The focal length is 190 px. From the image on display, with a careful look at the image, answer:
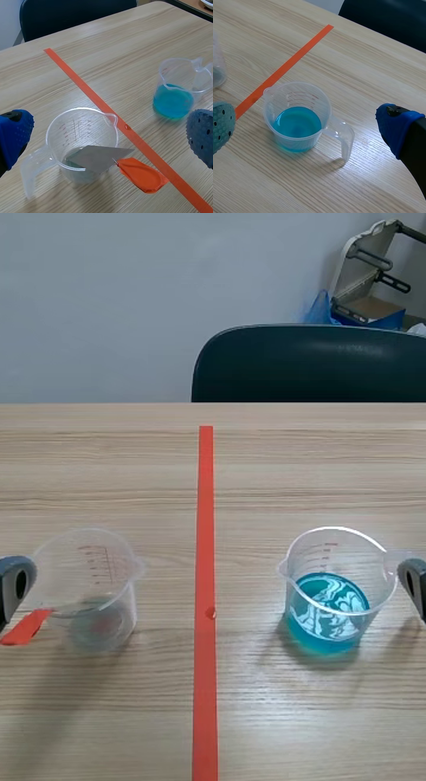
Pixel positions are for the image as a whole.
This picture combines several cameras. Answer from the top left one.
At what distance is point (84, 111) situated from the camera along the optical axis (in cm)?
27.9

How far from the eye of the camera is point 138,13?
2.286 ft

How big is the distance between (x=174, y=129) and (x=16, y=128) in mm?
330

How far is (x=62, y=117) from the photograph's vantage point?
0.27m

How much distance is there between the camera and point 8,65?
0.46 m

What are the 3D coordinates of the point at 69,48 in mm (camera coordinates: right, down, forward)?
(-102, -158, 526)

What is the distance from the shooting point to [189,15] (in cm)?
71.0

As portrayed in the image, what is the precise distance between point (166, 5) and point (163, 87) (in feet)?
1.83

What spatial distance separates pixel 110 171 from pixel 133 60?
30.7 centimetres

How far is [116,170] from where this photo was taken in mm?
312

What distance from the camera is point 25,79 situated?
43.6 centimetres

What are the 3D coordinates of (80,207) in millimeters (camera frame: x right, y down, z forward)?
(-37, 145, 271)

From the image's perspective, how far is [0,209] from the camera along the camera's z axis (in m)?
0.26

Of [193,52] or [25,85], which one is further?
[193,52]

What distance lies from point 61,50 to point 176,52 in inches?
12.41

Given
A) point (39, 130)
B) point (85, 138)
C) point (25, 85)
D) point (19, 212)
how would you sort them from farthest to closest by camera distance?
point (25, 85) → point (39, 130) → point (85, 138) → point (19, 212)

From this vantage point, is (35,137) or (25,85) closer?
(35,137)

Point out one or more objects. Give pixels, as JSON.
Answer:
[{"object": "orange handle", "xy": [142, 175]}]
